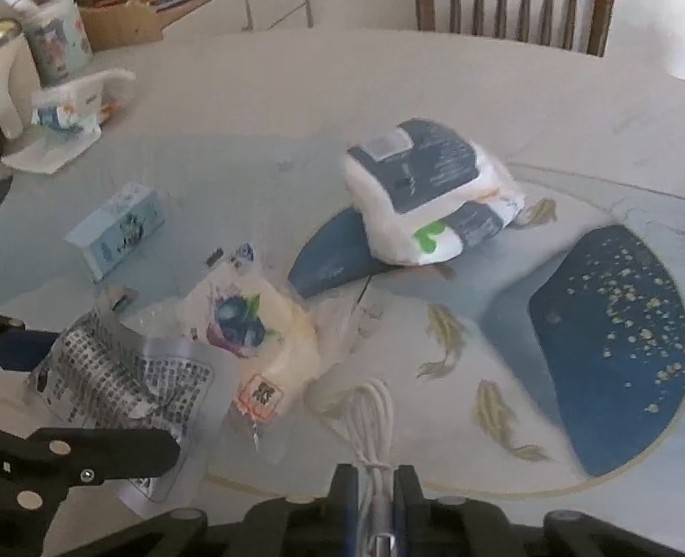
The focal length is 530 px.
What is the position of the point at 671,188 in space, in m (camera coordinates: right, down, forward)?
(0.260, -0.081, 0.361)

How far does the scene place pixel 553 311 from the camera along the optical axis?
28.1cm

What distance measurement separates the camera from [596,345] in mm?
262

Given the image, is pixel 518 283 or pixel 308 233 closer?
pixel 518 283

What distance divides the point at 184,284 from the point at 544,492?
9.61 inches

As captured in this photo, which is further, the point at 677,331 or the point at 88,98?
the point at 88,98

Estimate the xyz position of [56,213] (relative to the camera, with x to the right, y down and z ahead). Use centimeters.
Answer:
(-25.5, -6.6, 42.2)

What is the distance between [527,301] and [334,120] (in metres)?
0.260

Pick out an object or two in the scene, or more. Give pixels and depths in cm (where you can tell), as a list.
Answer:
- blueberry snack bag (247,323): 24.0 cm
- desk (602,103): 46.6 cm
- cup (56,39): 68.5 cm
- coiled white cable (375,429)

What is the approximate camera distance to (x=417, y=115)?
459mm

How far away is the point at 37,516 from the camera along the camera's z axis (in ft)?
0.348

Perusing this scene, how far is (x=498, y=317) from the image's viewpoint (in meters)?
0.282

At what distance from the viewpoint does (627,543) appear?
0.221ft

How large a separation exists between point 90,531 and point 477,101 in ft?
1.512

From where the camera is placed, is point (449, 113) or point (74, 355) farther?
point (449, 113)

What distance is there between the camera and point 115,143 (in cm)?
49.9

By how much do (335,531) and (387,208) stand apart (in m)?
0.212

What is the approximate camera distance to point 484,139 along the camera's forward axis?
0.419 meters
